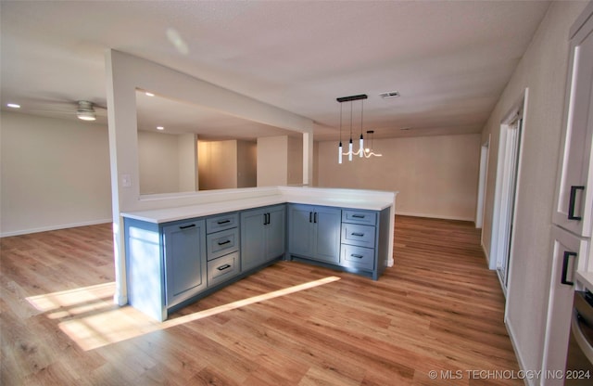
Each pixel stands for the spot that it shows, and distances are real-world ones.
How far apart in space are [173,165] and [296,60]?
6.69 metres

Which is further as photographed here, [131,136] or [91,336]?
[131,136]

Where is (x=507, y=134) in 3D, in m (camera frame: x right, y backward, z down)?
(2.67, -3.21, -0.74)

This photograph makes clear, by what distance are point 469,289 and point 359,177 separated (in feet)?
19.2

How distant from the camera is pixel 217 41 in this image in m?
2.17

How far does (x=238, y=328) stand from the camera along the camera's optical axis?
2.19 meters

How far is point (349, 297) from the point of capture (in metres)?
2.76

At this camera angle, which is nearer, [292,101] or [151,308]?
[151,308]

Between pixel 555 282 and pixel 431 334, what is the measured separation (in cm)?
112

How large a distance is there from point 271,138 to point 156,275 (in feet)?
20.0

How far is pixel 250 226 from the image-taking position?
3.20m

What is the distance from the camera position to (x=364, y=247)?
3.23m

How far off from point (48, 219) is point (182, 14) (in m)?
6.08

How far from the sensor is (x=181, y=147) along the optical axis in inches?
316

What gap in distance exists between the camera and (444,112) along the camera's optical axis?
466cm

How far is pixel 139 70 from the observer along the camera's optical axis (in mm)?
2533

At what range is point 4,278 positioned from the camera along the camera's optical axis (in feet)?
10.2

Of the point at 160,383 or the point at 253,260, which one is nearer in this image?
the point at 160,383

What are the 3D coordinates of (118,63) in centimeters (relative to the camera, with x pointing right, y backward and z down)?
(-168, -238, -122)

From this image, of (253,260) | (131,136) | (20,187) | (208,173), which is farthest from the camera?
(208,173)

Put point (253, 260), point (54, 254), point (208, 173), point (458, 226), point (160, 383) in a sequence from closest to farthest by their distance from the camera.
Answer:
point (160, 383), point (253, 260), point (54, 254), point (458, 226), point (208, 173)

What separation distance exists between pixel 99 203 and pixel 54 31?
17.3ft

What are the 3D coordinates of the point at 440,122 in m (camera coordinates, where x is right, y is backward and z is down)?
(3.15, -5.53, -1.55)
